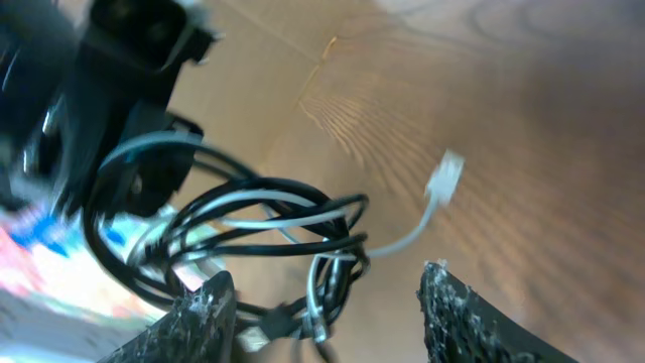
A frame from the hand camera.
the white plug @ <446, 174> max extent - 0.051 m.
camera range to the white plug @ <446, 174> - 0.345 m.
